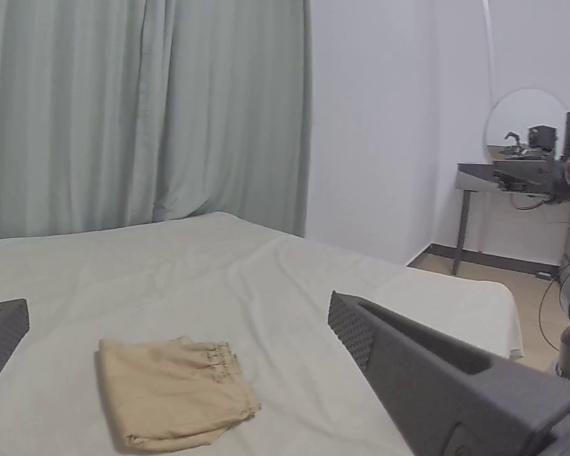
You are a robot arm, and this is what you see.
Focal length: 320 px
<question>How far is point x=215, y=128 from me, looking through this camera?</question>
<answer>166 centimetres</answer>
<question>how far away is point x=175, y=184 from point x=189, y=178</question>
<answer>9 centimetres</answer>
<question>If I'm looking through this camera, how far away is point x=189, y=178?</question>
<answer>162 centimetres</answer>
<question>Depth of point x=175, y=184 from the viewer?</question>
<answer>157 centimetres</answer>
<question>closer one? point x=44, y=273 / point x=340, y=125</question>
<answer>point x=44, y=273</answer>
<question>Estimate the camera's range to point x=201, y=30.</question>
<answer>143 centimetres</answer>
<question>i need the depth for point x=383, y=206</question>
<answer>221 centimetres</answer>
